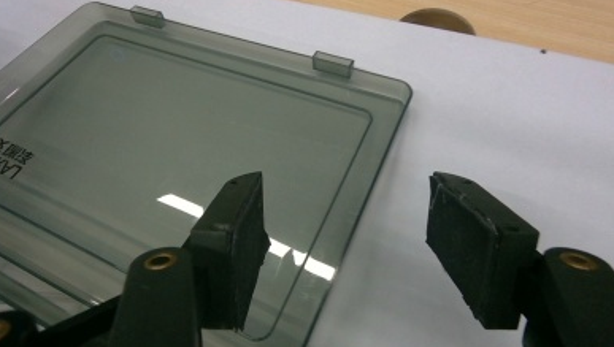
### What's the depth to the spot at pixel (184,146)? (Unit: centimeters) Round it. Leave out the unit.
17

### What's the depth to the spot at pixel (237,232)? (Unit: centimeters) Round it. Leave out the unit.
7

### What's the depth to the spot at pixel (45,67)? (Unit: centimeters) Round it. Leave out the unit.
20

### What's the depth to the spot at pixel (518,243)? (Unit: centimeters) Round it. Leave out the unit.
7

